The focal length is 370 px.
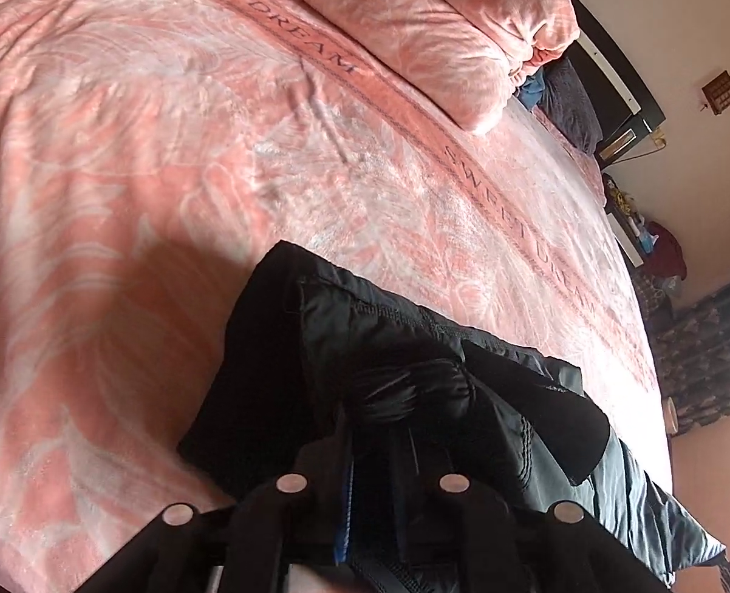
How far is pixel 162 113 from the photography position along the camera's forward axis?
9.44 inches

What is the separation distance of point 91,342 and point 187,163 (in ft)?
0.47

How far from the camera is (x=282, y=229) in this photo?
265 mm

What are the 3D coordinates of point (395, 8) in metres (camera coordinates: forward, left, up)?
(0.478, -0.048, 0.474)

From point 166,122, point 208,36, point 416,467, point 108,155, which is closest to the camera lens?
point 416,467

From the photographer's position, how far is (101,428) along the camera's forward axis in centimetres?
14.1

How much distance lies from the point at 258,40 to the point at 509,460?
0.49m

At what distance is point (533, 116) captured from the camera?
1271 millimetres

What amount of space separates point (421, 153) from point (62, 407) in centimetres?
44.9

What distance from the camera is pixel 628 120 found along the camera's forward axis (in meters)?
1.47

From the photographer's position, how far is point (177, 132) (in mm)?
242

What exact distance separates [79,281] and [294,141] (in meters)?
0.23

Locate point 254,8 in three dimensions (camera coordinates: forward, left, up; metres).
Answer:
(0.410, 0.163, 0.425)

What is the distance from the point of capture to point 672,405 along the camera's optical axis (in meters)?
1.65

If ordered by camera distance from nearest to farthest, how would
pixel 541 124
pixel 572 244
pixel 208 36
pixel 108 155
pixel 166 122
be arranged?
pixel 108 155, pixel 166 122, pixel 208 36, pixel 572 244, pixel 541 124

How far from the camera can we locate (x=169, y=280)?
19.7 cm

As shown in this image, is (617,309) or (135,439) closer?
(135,439)

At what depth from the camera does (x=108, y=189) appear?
0.19m

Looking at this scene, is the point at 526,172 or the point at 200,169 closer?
the point at 200,169

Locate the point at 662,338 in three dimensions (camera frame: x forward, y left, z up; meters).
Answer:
(2.202, -2.288, -0.294)

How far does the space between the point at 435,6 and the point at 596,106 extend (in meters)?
1.53

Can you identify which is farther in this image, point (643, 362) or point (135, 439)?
point (643, 362)
